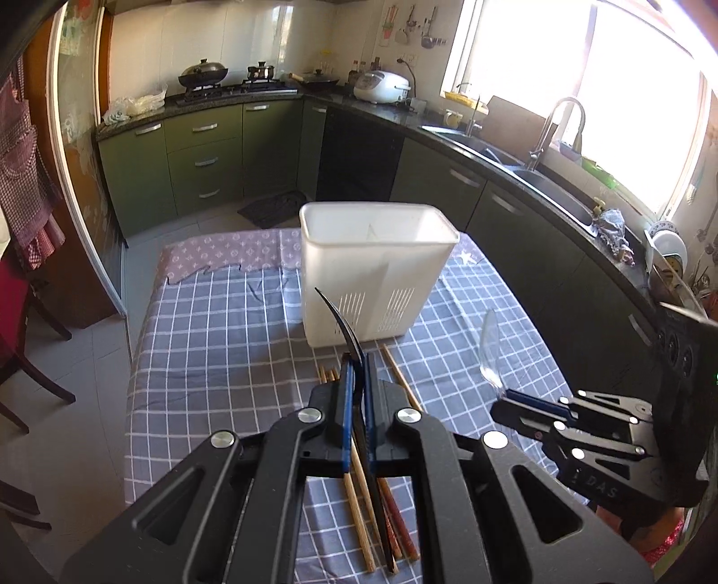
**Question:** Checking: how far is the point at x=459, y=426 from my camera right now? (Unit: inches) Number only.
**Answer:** 11.1

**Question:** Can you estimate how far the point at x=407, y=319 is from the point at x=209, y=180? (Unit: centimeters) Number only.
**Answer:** 165.0

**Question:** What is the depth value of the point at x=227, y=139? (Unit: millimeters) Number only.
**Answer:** 1322

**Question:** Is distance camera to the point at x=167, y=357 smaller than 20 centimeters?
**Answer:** No

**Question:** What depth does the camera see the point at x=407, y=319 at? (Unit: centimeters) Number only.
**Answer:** 32.7

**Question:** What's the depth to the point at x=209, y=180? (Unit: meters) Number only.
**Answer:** 1.437

